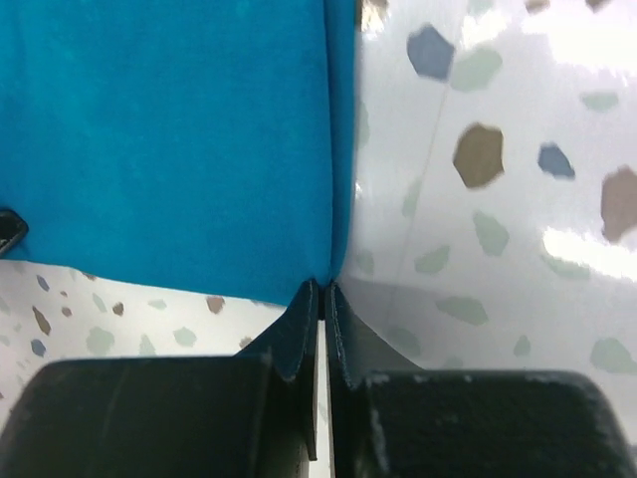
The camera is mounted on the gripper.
How far from the camera would you say the spot at <361, 269> is? It's roughly 0.145 meters from the lens.
Range to the spot at <521, 51>? 0.104 meters.
What's the distance from my viewpoint to the spot at <184, 225>? 0.161 meters.
The spot at <179, 205> is how far from the camera? Depth: 0.158 meters.
How far apart, point to point, are the spot at <179, 205> and the spot at <521, 51>? Somewhere around 0.129 meters.
Guess how far the spot at <120, 103> is from the lens. Depth: 0.151 meters.
